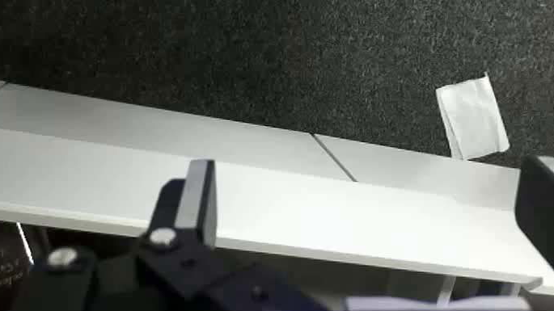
Is the separation between the surface at (150, 2) and the camera under 2600 millimeters? yes
The surface at (130, 13): more than 1600 millimeters from the lens or not? no
Report the depth difference of the surface at (312, 281) with respect to the surface at (339, 250). In millimetres, please. 152
